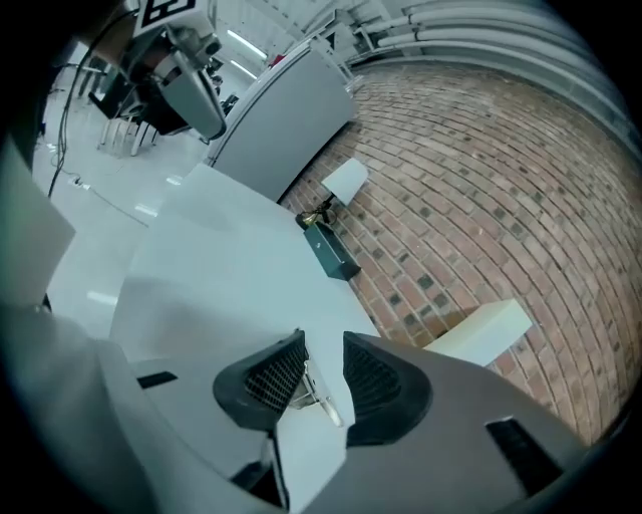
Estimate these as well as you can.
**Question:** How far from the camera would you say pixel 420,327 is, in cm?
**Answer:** 40.5 centimeters

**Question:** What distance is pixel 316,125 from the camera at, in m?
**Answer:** 0.758 meters

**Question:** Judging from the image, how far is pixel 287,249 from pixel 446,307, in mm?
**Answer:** 524 millimeters

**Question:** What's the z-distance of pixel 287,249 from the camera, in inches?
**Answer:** 17.7 inches

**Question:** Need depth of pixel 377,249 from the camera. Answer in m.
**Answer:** 0.567 meters

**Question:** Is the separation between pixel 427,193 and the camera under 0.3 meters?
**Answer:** no

